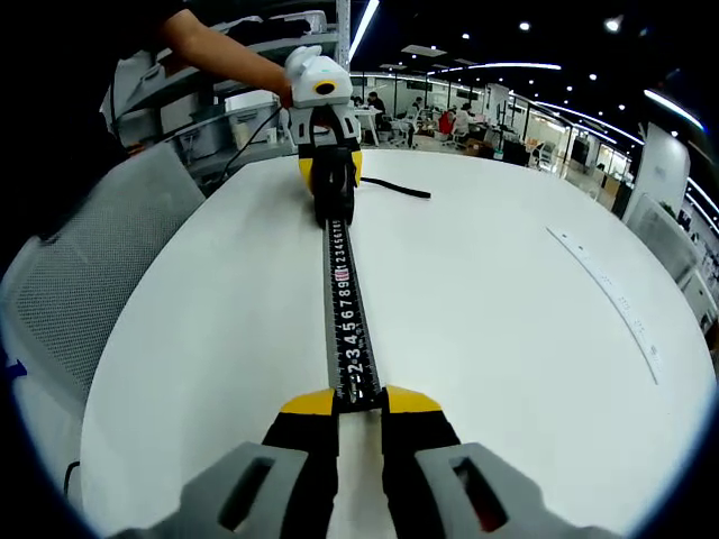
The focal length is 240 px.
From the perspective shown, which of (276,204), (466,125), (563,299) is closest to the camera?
(563,299)

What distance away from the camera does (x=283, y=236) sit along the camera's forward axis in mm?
249

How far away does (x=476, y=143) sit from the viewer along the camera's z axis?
3.719 m

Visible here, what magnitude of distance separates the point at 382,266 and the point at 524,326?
134 millimetres

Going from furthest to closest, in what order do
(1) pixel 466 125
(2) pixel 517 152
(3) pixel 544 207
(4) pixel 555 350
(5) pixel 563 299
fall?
(1) pixel 466 125 > (2) pixel 517 152 > (3) pixel 544 207 > (5) pixel 563 299 > (4) pixel 555 350

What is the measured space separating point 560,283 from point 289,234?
1.008 feet

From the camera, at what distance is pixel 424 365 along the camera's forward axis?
14.0cm

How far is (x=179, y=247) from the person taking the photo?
242 mm

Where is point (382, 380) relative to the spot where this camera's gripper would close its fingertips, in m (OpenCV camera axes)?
(0.007, -0.001, 0.007)

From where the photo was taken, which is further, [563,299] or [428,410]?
[563,299]

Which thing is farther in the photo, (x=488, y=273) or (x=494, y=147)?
(x=494, y=147)

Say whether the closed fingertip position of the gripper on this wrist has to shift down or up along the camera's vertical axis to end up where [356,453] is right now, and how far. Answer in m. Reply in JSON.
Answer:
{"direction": "down", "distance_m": 0.029}

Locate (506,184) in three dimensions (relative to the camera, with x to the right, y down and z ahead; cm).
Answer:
(31.3, -20.7, 43.0)

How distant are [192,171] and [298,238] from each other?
1121mm

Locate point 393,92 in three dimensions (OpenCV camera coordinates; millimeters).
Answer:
(712, -4461, 4412)

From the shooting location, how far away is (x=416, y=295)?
0.607 feet

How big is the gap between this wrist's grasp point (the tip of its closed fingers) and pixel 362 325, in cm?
4.1

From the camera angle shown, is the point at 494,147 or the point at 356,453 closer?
the point at 356,453

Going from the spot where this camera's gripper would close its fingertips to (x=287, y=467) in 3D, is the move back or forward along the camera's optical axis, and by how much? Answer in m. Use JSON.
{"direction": "back", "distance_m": 0.078}

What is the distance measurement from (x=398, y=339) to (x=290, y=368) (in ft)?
0.239

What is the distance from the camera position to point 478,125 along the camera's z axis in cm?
380.2

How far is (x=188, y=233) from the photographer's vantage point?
0.879ft

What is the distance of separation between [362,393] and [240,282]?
0.480ft

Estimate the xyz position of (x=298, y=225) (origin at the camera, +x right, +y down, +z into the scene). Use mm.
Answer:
(-77, -62, 267)

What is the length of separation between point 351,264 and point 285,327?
0.237 ft

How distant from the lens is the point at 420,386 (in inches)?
5.10

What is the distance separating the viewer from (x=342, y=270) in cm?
18.9
